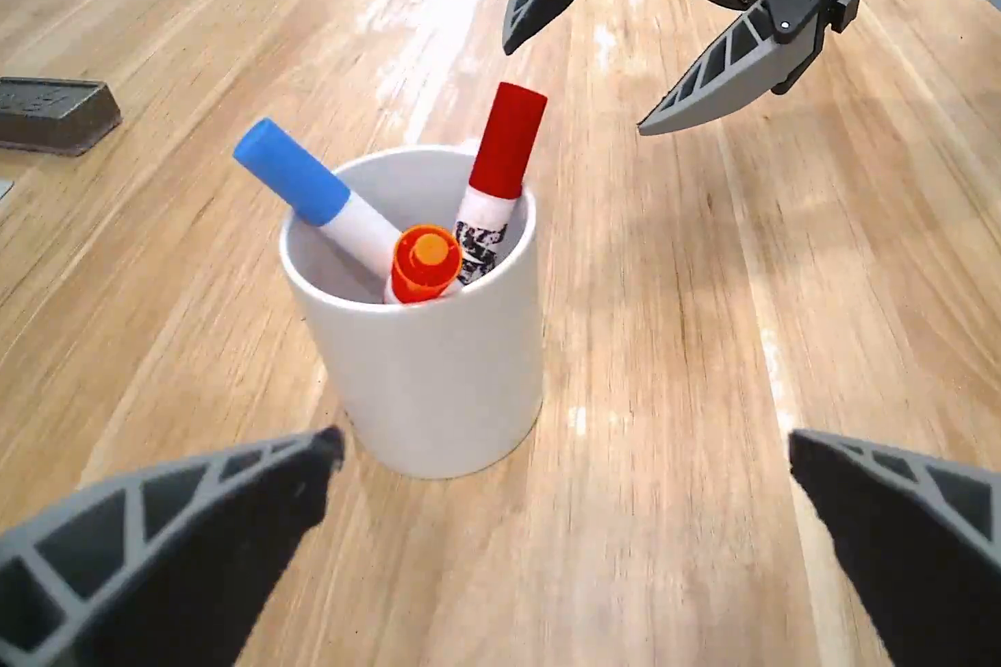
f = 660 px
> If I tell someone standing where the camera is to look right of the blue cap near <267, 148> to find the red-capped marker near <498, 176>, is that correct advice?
Yes
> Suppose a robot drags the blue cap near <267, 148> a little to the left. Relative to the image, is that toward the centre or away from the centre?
Away from the centre
